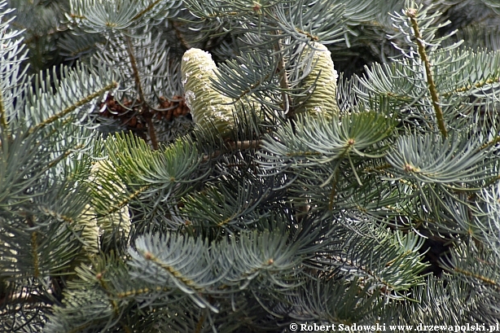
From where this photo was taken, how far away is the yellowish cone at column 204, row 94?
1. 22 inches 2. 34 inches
2
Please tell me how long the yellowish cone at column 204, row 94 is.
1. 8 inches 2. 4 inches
2
